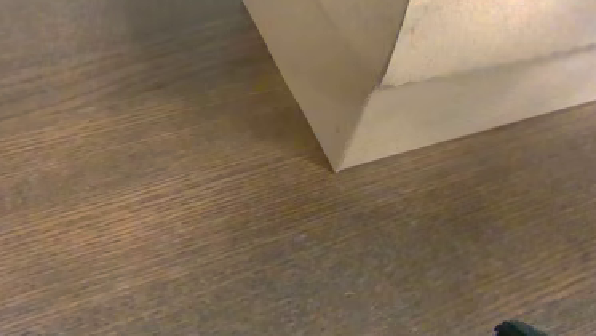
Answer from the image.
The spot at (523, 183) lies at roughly 26.9 centimetres from the camera.
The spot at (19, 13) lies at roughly 27.2 centimetres from the camera.
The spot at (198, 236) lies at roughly 21.9 centimetres from the camera.
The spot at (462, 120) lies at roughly 25.9 centimetres from the camera.
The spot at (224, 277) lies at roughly 21.1 centimetres from the camera.
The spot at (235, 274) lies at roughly 21.3 centimetres from the camera.
